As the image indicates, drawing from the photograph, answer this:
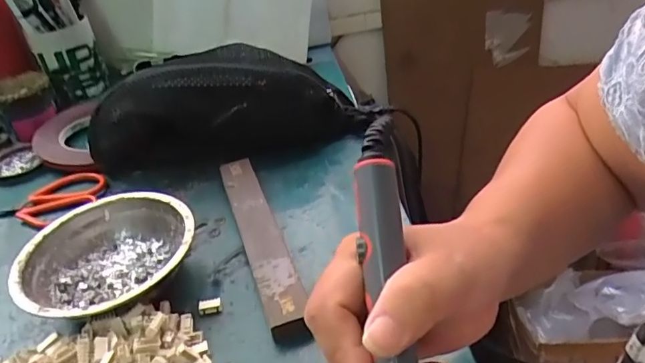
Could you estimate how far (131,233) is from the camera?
0.428 metres

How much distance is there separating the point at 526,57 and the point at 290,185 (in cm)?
48.4

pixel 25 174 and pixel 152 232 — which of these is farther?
pixel 25 174

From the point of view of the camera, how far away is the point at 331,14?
701 millimetres

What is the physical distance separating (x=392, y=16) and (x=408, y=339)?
1.906ft

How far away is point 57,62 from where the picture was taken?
64.5 cm

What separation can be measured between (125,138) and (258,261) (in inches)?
9.04

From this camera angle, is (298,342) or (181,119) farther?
(181,119)

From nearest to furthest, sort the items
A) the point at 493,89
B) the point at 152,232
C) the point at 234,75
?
1. the point at 152,232
2. the point at 234,75
3. the point at 493,89

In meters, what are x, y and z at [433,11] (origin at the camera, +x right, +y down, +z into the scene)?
(0.156, -0.241, 0.719)

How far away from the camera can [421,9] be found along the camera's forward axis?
2.325ft

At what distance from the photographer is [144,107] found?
49.0 centimetres

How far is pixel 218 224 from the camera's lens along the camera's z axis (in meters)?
0.446

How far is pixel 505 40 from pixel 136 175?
54.9 centimetres

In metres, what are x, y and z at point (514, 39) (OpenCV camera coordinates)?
(0.282, -0.208, 0.748)

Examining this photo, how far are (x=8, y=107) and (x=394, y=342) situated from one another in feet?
1.898

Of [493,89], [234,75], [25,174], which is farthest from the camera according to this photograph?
[493,89]

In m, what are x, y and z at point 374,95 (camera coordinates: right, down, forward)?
(0.081, -0.135, 0.796)

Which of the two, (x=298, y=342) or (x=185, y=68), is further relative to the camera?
(x=185, y=68)

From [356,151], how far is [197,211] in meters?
0.166

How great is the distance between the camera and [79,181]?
0.514 m

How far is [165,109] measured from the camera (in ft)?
1.609

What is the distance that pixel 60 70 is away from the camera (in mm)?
642
